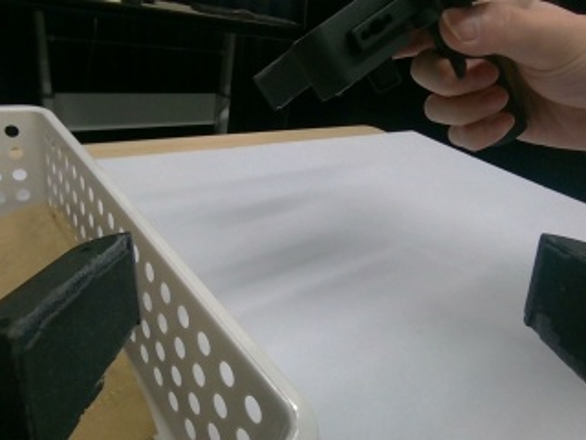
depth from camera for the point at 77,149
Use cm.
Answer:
23.7
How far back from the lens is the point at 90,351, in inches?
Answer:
2.7
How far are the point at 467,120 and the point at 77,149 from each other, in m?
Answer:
0.233
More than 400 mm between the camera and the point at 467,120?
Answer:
No.
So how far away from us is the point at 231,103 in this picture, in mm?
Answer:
2137
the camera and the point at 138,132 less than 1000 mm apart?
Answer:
No.
